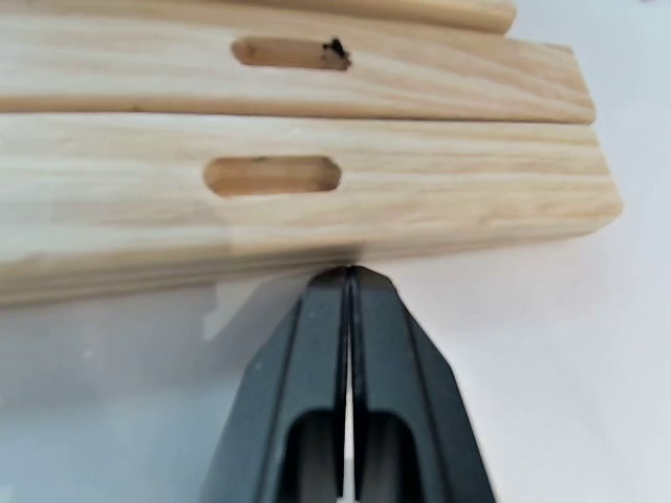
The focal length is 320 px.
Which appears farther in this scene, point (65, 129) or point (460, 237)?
point (460, 237)

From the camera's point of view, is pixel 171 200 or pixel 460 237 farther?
pixel 460 237

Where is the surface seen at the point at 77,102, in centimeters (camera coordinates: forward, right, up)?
(6.6, -5.6, 3.4)

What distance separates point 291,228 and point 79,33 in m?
0.061

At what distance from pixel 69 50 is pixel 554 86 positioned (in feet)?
0.454

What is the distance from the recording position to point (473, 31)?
0.332 feet

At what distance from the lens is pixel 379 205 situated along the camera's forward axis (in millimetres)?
81

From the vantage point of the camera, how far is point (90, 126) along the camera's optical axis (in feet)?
0.217

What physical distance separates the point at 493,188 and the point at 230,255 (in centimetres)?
7.6

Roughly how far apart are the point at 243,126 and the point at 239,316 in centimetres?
4.7

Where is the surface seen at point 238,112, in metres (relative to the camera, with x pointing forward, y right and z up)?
(0.076, -0.025, 0.036)

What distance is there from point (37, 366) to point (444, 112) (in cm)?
12.3

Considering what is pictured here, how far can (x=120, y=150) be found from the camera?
2.63 inches

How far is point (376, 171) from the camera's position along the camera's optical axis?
0.082 metres

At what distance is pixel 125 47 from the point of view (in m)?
0.070

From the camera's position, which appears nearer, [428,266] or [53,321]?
[53,321]

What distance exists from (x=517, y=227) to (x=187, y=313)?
0.096m

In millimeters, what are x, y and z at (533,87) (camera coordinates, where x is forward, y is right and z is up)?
(106, 64, 59)

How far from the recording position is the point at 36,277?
6.3 cm

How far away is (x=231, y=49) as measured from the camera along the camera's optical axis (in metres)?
0.076

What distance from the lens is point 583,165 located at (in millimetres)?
108
